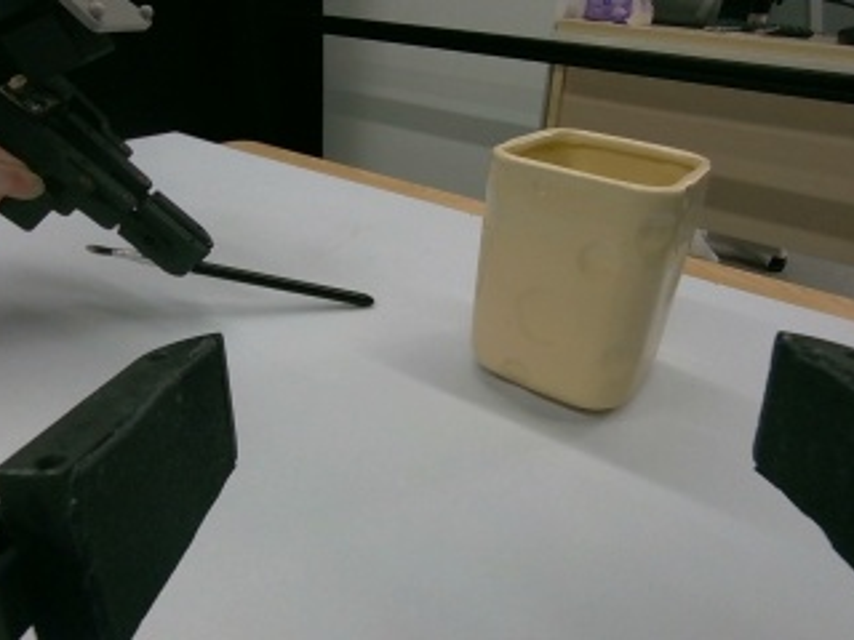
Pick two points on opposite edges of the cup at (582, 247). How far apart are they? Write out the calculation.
True size: about 13.0 cm
Endpoints: (551, 396), (606, 138)
Apparent size = sqrt((606 - 551)^2 + (396 - 138)^2) = 264 px
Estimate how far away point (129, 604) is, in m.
0.06
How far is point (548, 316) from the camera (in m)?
0.25
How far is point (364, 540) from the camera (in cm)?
20.0
